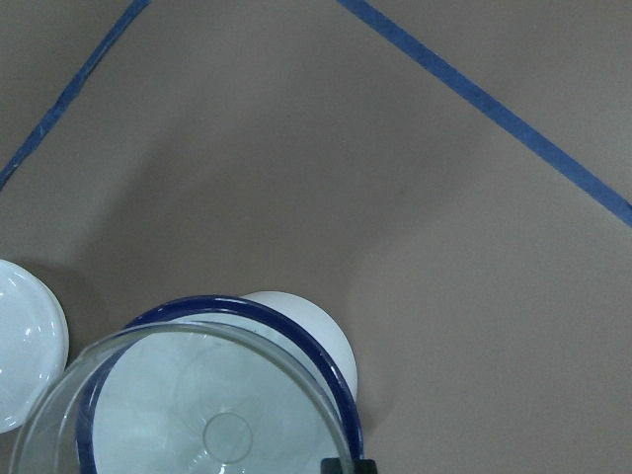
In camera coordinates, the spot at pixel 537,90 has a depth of 25cm.
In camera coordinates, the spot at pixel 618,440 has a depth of 24cm.
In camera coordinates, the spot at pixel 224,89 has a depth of 28cm.
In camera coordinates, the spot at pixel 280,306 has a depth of 26cm.
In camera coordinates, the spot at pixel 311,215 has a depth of 27cm.
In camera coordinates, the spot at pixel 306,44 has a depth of 27cm.
